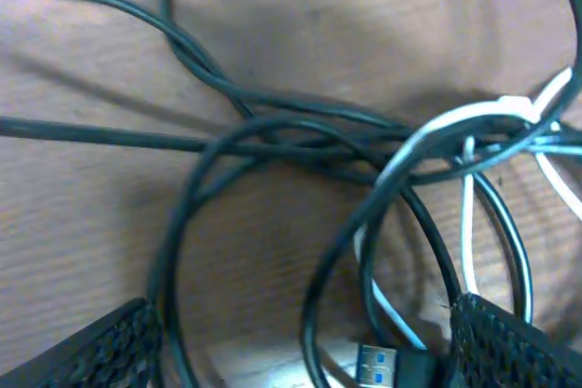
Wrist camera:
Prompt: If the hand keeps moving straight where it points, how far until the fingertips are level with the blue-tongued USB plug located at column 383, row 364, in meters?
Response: Along the gripper's pointing direction, the blue-tongued USB plug located at column 383, row 364 lies ahead of the fingertips by 0.010 meters.

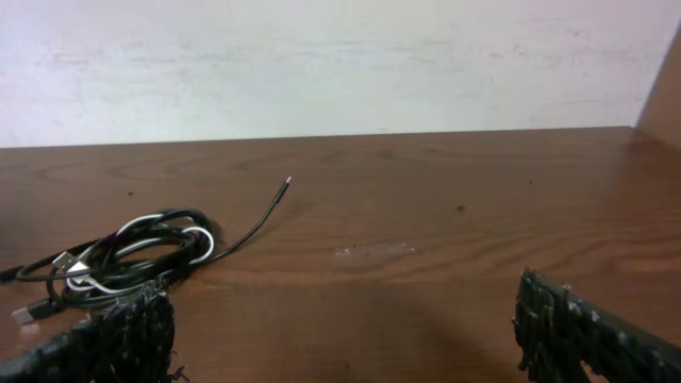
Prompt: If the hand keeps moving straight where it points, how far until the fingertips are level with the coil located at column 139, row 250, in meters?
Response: Along the gripper's pointing direction, the coil located at column 139, row 250 lies ahead of the fingertips by 0.229 meters.

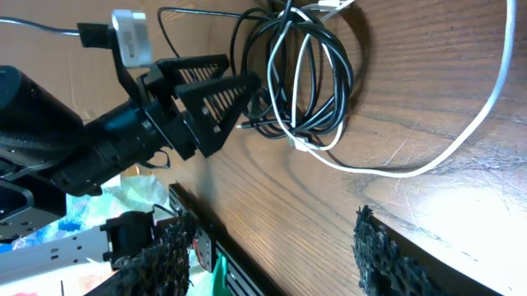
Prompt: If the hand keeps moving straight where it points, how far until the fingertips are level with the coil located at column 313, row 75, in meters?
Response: Along the gripper's pointing direction, the coil located at column 313, row 75 lies ahead of the fingertips by 0.171 meters.

